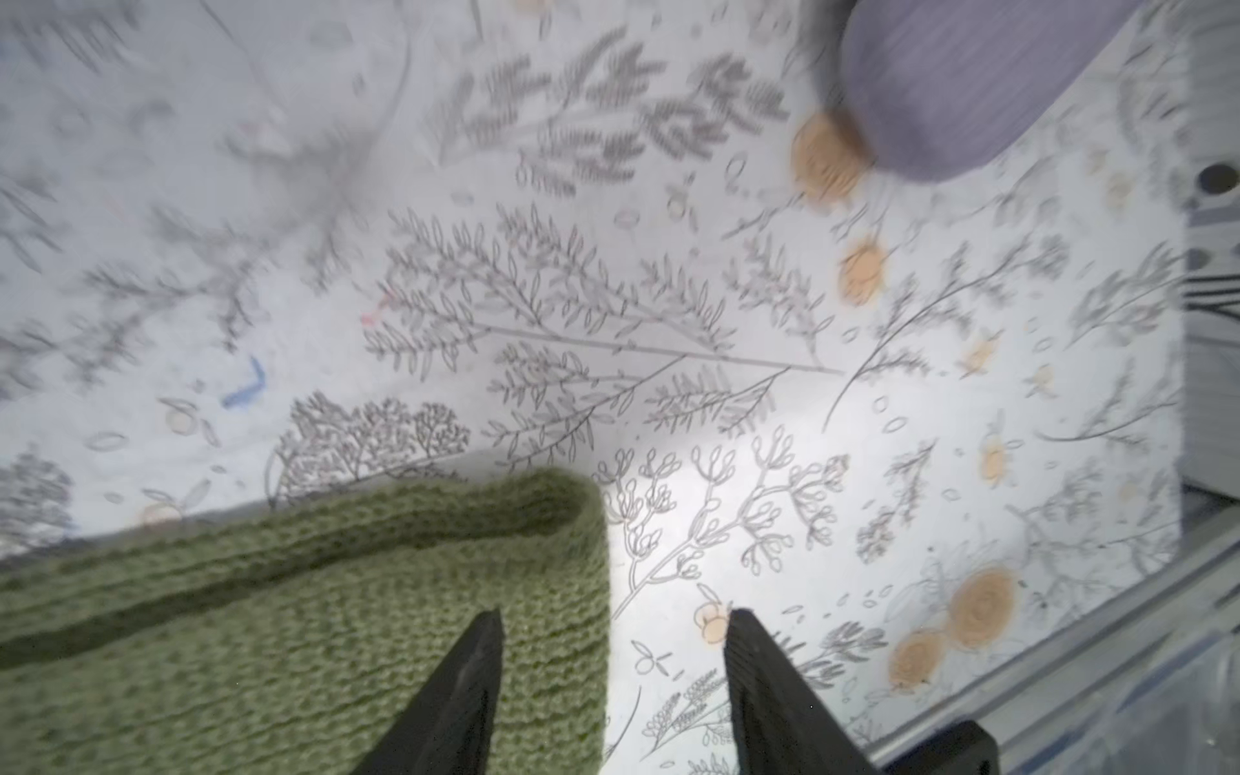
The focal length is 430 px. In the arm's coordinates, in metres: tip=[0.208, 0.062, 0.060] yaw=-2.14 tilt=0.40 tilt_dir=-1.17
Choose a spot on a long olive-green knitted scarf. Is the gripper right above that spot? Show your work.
Long olive-green knitted scarf: at (239, 647)
Going straight down, the gripper lands at: (587, 547)
Error right in the image ≈ -0.095 m
Error up in the image ≈ -0.019 m
Image right, in the arm's axes = (cos(yaw), sin(yaw)) = (cos(-2.14), sin(-2.14)) = (-0.539, -0.842)
Image up, in the arm's axes = (-sin(yaw), cos(yaw)) = (0.842, -0.539)
Move = error right × image right + error up × image up = -0.095 × (-0.539, -0.842) + (-0.019) × (0.842, -0.539) = (0.035, 0.090) m
Goal = tip + move = (0.208, 0.062) + (0.035, 0.090) = (0.243, 0.152) m
Distance to move = √(0.035² + 0.090²) = 0.097 m
Lined up (within 0.02 m)? 0.097 ≥ 0.02, so no
